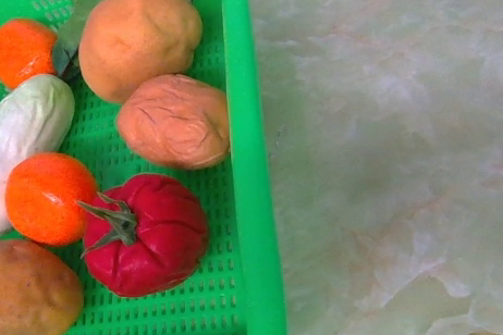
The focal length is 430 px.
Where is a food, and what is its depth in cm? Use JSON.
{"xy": [147, 237], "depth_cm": 22.5}
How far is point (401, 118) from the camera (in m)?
0.283
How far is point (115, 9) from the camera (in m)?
0.282
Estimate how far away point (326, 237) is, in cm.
26.8
